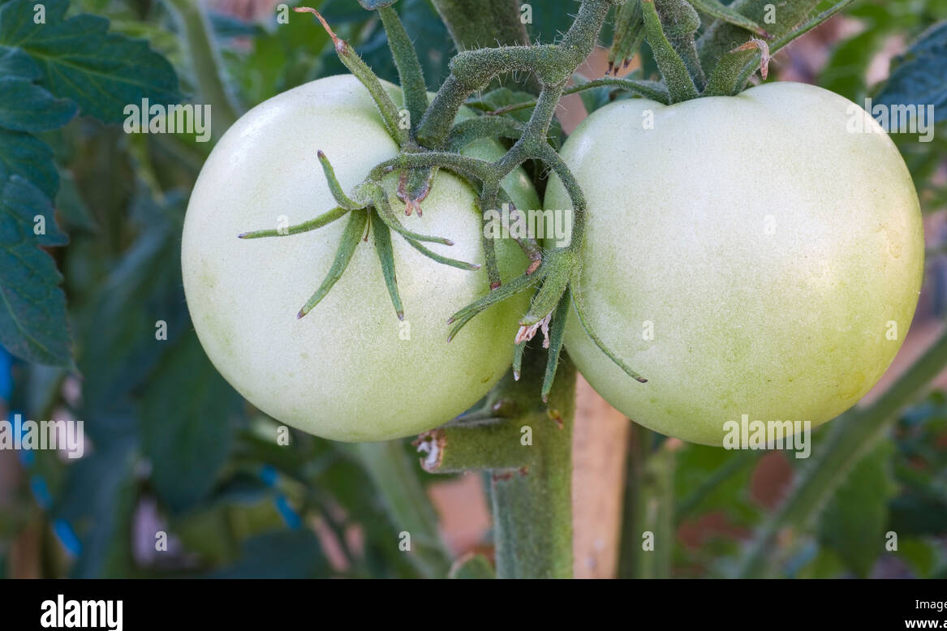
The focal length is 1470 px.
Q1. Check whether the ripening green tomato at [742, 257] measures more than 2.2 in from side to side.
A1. Yes

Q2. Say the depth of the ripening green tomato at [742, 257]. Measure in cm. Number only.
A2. 28.6

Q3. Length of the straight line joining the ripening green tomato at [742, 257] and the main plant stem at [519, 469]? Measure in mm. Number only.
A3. 81

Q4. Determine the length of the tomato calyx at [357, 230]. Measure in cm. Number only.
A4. 4.6

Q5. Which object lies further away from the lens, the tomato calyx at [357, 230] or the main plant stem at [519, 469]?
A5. main plant stem

